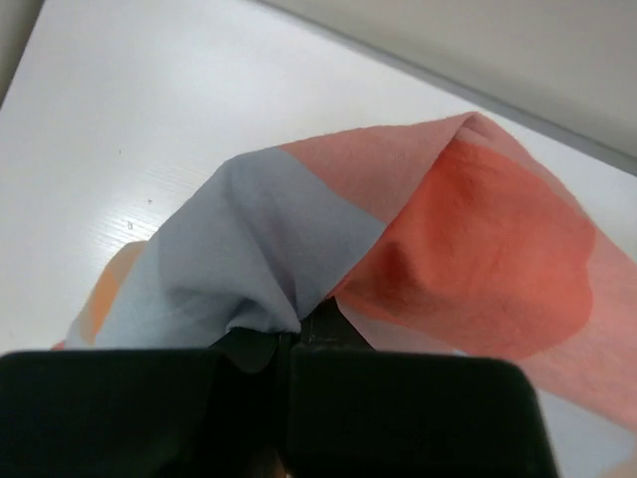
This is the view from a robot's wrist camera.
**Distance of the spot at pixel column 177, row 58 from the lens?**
Looking through the camera, the spot at pixel column 177, row 58 is about 44.3cm away.

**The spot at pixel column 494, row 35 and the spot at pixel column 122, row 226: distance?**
From the spot at pixel column 494, row 35 to the spot at pixel column 122, row 226 it is 44.8cm.

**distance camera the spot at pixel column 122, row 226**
The camera is separated from the spot at pixel column 122, row 226 by 42.2cm.

